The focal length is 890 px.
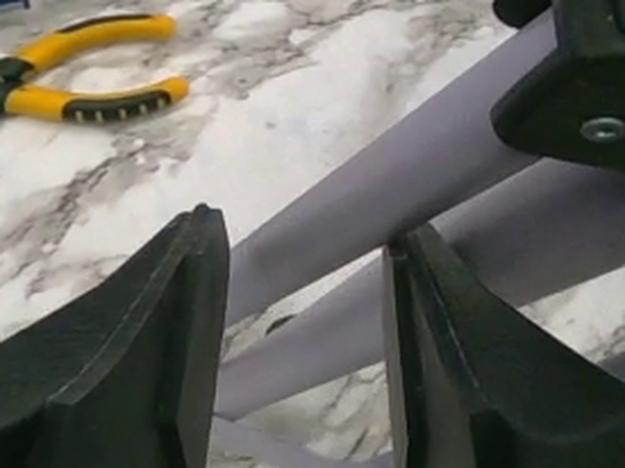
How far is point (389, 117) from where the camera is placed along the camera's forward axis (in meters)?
0.459

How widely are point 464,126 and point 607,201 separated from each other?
0.031 metres

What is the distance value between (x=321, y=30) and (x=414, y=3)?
5.9cm

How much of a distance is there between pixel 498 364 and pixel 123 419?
3.7 cm

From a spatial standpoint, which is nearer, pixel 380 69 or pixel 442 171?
pixel 442 171

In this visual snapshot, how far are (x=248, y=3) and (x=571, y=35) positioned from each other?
0.398 m

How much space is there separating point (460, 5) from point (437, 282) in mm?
416

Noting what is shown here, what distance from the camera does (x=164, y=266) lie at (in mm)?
116

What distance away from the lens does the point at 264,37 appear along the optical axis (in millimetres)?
468

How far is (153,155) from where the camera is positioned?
1.412ft

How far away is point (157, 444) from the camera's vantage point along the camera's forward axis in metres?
0.108

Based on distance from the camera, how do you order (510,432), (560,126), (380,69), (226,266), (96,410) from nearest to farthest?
(510,432), (96,410), (560,126), (226,266), (380,69)

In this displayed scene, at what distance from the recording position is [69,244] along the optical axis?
40.7cm

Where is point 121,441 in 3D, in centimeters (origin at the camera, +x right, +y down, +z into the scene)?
(-1.8, 2.0, 9.0)

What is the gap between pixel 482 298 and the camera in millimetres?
104

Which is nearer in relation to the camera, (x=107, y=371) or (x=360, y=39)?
(x=107, y=371)

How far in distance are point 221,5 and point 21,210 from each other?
153 millimetres

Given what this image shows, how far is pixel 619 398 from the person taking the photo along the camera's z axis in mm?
76

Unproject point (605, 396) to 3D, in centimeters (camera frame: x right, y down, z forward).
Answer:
(2.5, 1.3, 7.6)

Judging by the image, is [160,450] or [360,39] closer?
[160,450]

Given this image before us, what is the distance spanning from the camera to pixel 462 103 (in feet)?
0.394

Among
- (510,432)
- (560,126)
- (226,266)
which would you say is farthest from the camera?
(226,266)

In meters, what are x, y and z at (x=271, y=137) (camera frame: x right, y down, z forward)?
(-0.020, -0.049, 0.444)
